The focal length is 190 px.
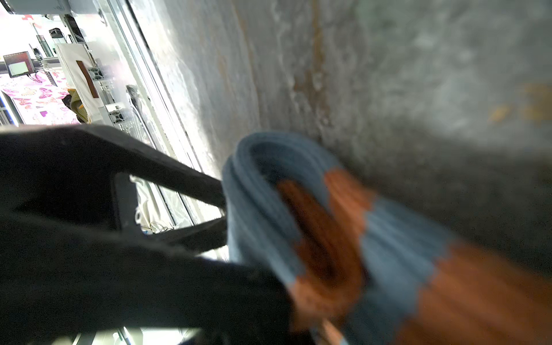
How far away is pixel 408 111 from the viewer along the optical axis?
1.29 inches

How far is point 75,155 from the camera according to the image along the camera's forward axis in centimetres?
7.3

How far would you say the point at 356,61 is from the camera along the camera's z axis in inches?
1.42

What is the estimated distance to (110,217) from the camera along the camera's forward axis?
81 mm

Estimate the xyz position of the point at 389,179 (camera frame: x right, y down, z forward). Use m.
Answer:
(0.025, 0.002, 0.039)

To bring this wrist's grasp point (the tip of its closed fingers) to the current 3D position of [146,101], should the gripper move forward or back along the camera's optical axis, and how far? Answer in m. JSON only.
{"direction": "forward", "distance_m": 0.087}

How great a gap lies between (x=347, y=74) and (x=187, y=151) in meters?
0.14

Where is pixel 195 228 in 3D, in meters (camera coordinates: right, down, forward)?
(-0.032, 0.026, 0.089)

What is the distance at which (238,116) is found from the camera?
0.08 m

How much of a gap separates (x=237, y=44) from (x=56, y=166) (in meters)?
0.08

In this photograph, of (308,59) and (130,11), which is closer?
(308,59)

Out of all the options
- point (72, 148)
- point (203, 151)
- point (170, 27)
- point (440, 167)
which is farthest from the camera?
point (203, 151)

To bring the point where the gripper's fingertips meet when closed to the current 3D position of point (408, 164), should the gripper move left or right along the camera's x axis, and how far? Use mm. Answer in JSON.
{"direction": "right", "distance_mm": 27}

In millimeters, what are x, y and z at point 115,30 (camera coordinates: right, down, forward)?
(-138, -119, 177)

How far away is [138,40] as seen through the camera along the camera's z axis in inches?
5.53

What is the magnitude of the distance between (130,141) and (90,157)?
15 mm

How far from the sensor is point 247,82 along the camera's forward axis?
0.207 ft

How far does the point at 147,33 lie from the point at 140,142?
0.279 ft

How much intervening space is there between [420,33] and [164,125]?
0.19 m

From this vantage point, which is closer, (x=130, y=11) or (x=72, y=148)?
(x=72, y=148)

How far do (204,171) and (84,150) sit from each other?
0.07 metres

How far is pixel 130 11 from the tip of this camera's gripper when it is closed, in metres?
0.18

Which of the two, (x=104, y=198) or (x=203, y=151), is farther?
(x=203, y=151)

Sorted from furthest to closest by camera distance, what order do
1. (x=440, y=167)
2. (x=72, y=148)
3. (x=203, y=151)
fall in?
(x=203, y=151) → (x=72, y=148) → (x=440, y=167)

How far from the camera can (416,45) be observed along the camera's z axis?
0.095ft

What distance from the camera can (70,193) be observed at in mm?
76

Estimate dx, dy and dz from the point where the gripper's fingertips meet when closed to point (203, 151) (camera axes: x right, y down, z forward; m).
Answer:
(-0.038, -0.060, 0.028)
